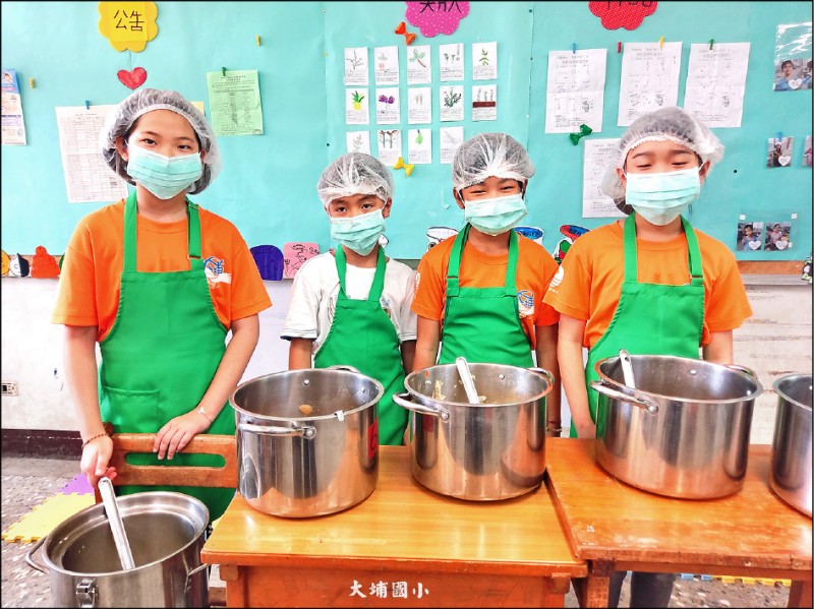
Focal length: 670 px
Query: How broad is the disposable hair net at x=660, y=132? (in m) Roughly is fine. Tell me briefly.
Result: Roughly 0.2 metres.
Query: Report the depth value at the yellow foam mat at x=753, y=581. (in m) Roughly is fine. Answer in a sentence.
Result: It's roughly 1.7 metres from the lens.
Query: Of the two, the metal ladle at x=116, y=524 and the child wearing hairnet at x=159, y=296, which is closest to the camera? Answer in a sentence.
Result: Pretty sure it's the metal ladle.
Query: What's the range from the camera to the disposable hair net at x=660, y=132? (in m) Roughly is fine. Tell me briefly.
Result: 1.3 metres from the camera.
